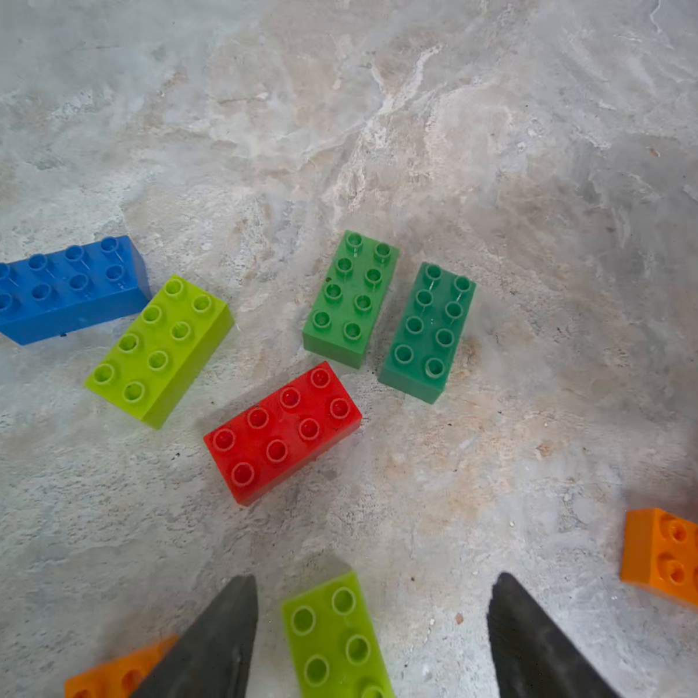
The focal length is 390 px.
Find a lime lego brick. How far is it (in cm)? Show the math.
Location: (336, 641)
Endpoints: (292, 659), (375, 633)
Apparent span = sqrt((375 - 292)**2 + (659 - 633)**2) = 87 px
Real span ~ 3.0 cm
Depth = focal length * real span / apparent span = 390 * 3.0 / 87 = 13.4 cm
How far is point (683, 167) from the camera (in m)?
0.278
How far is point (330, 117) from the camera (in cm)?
26.5
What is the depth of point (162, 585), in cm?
16.0
